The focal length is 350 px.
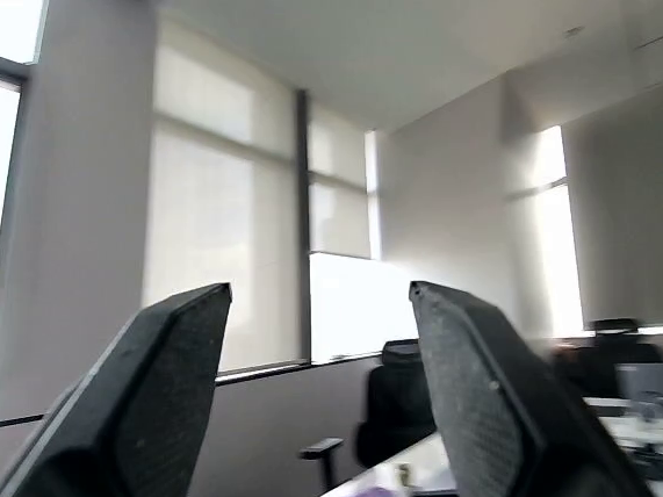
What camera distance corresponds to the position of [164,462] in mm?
63

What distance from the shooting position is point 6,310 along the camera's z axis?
40.87 inches

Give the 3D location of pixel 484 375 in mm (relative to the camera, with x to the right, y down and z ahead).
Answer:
(27, 23, 61)

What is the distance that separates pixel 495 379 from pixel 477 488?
23mm

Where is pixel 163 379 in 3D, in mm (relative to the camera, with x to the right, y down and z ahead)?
(-31, 24, 63)

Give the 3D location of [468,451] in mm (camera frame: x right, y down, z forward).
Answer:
(27, 40, 67)

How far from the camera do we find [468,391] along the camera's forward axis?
2.60 inches

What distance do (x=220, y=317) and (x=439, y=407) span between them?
2.32 inches

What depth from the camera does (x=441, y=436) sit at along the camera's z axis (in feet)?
0.26

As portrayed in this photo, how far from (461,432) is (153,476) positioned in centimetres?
5.8

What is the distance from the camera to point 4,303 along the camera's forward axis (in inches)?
40.86

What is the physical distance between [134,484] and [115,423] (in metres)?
0.01

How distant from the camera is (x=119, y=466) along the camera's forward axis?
0.05 metres

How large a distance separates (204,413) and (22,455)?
0.04 meters

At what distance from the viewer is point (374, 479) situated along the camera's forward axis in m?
0.80

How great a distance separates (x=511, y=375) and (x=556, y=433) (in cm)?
1.1

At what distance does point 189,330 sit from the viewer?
2.91 inches

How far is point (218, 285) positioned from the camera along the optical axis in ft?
0.31
